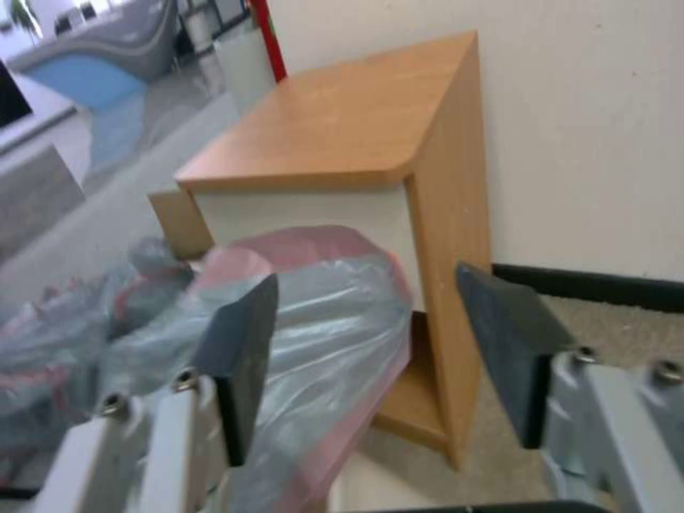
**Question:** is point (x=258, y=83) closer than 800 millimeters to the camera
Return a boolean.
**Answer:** false

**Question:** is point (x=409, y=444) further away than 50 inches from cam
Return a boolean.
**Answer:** false

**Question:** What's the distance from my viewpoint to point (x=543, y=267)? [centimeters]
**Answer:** The distance from the camera to point (x=543, y=267) is 76.4 centimeters.

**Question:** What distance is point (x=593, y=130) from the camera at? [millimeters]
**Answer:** The estimated depth of point (x=593, y=130) from the camera is 589 millimeters.

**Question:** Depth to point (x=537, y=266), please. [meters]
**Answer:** The depth of point (x=537, y=266) is 0.771 meters.

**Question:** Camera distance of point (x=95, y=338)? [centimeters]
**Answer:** Relative to the camera, point (x=95, y=338) sits at a depth of 85.6 centimeters.

